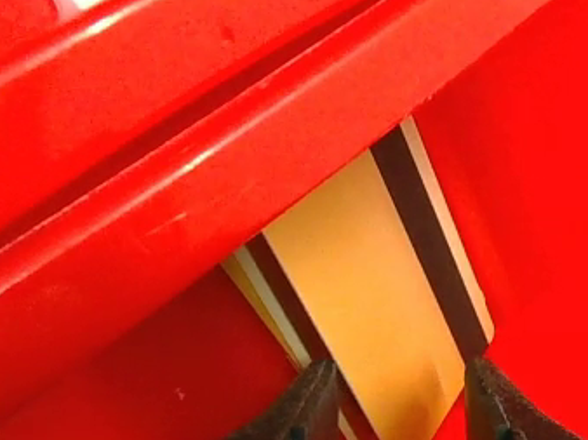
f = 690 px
Prompt: What's the distance to the point at (x=557, y=317) from the camera position?
A. 0.09 m
B. 0.14 m
Response: B

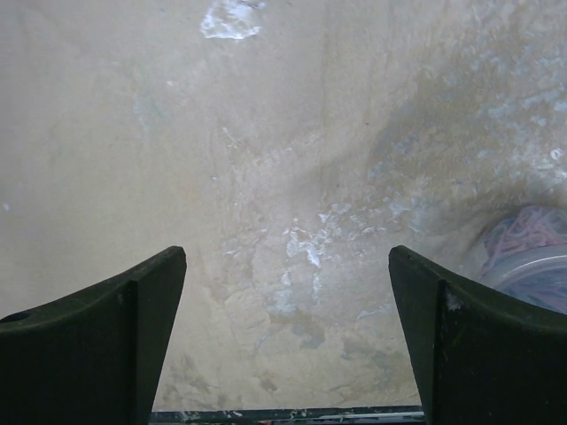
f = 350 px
Prompt: What's the distance to the point at (x=418, y=91) from the camera position?
A. 0.09 m
B. 0.15 m
Response: B

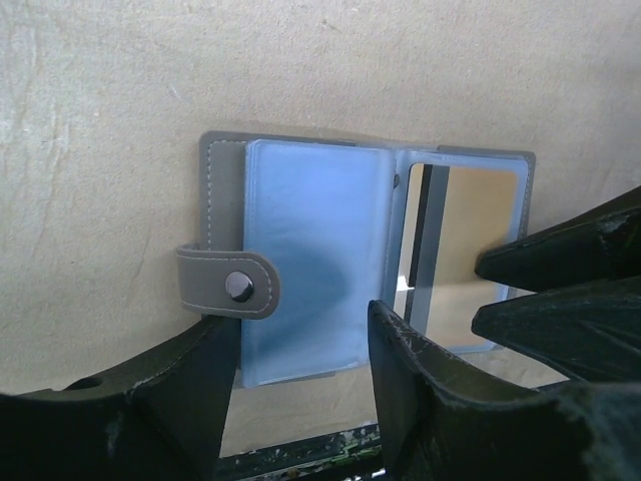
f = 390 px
Prompt: What's the distance to the point at (x=16, y=377) from the camera position?
A. 0.30 m
B. 0.06 m
C. 0.14 m
D. 0.03 m
Response: C

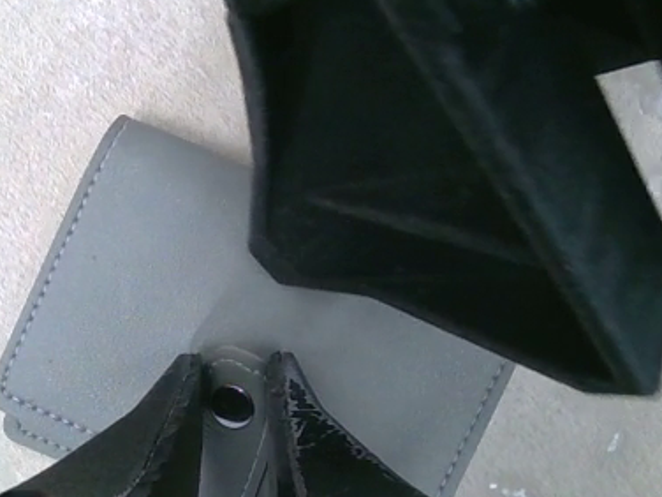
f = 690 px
Prompt: What's the distance to the point at (x=23, y=44) from the camera position?
A. 0.16 m
B. 0.32 m
C. 0.63 m
D. 1.26 m
Response: A

